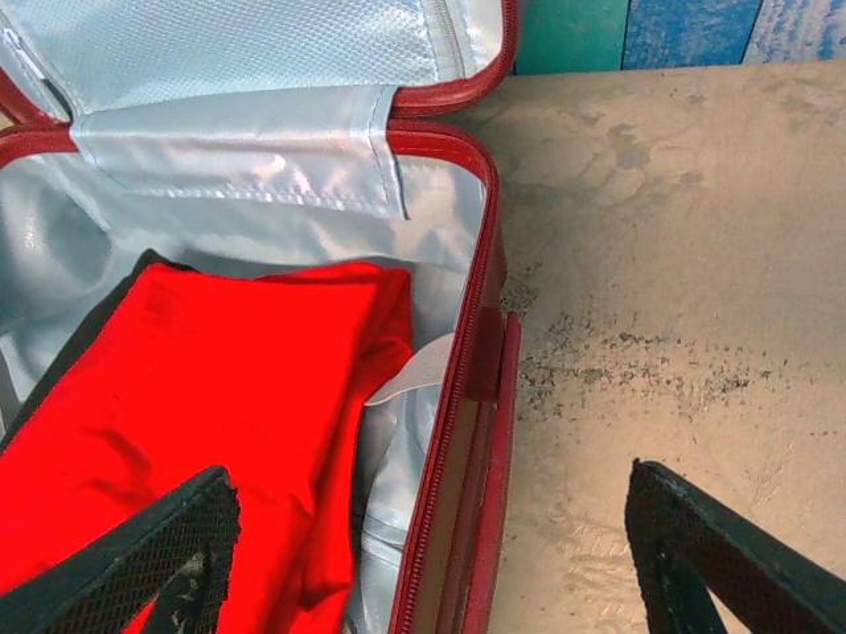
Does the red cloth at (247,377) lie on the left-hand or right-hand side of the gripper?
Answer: left
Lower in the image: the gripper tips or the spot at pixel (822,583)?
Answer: the spot at pixel (822,583)
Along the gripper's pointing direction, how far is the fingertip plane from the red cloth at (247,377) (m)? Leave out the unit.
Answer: 0.183
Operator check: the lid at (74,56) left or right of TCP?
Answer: left
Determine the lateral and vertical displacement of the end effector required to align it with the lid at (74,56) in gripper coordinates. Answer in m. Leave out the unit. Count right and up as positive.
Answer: [-0.261, 0.066]
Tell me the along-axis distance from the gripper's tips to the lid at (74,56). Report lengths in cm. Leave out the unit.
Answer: 34.6
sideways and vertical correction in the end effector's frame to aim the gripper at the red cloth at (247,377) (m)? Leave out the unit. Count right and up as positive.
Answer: [-0.108, -0.102]
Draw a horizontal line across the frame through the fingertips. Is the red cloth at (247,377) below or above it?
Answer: above
